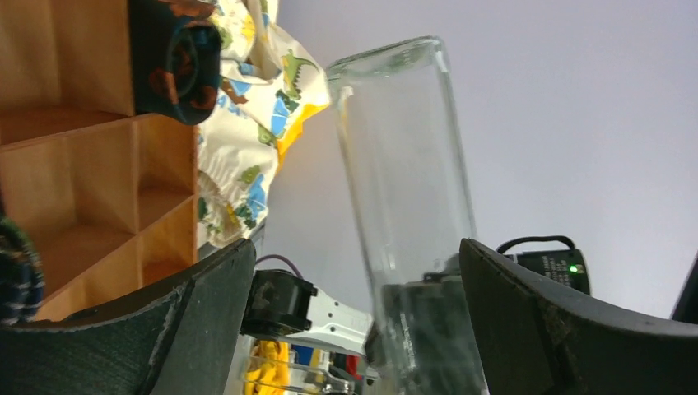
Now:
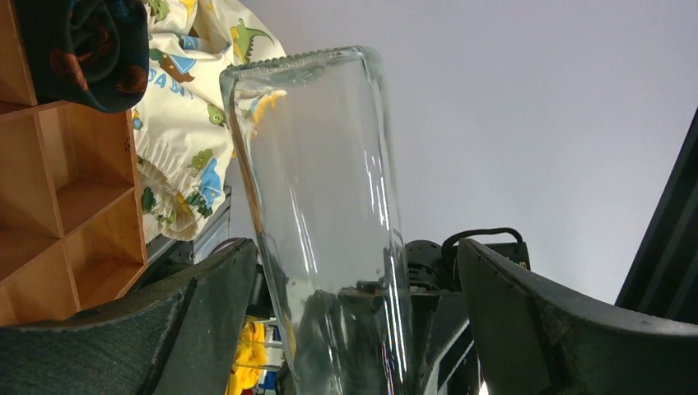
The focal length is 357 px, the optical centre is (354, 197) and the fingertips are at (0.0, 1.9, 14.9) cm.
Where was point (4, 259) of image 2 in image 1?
[87, 250]
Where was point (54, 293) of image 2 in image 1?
[123, 285]
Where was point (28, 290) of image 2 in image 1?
[102, 280]
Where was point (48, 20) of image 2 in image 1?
[155, 45]
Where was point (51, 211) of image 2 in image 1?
[132, 209]
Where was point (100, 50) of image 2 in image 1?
[181, 72]
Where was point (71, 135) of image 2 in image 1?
[145, 147]
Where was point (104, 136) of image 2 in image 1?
[172, 148]
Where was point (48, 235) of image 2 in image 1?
[126, 231]
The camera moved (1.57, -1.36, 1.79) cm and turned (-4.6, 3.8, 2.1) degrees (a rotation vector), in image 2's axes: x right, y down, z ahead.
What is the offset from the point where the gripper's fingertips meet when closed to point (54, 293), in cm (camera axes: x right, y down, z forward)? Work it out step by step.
Same point in image 1: (123, 285)
Lens distortion: small
Without the rotation = (123, 285) rotated by (4.6, -3.8, -2.1) degrees = (95, 267)
Shift in x = 95 - 54 = 41 px
Pixels from centre = 95 - 354 = -259 px
Depth = (focal length · move right - pixels from centre · move ahead) / shift = (357 · 1.57 - (-259) · 1.79) / 41 = (560.49 - (-463.61)) / 41 = 1024.1 / 41 = 25.0 cm
Right of the camera ≈ -21.4 cm
Down from the camera ≈ 6.8 cm
Offset = (right, down, depth) - fingertips = (-21.4, 6.8, 25.0) - (0.0, 1.9, 14.9) = (-21.4, 4.9, 10.1) cm
Between the fingers? no
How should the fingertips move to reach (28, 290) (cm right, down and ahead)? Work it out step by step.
Same point in image 1: (102, 280)
Lens distortion: small
Without the rotation = (102, 280) rotated by (4.6, -3.8, -2.1) degrees = (72, 264)
Shift in x = 72 - 28 = 44 px
Pixels from centre = 72 - 354 = -282 px
Depth = (focal length · move right - pixels from centre · move ahead) / shift = (357 · 1.57 - (-282) · 1.79) / 44 = (560.49 - (-504.78)) / 44 = 1065.27 / 44 = 24.2 cm
Right of the camera ≈ -22.5 cm
Down from the camera ≈ 6.3 cm
Offset = (right, down, depth) - fingertips = (-22.5, 6.3, 24.2) - (0.0, 1.9, 14.9) = (-22.5, 4.4, 9.3) cm
Between the fingers? no
